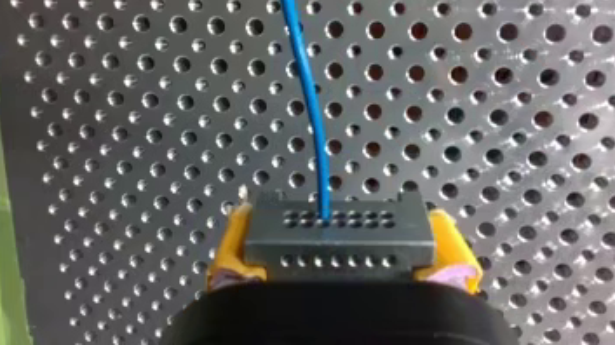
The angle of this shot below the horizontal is 65°.
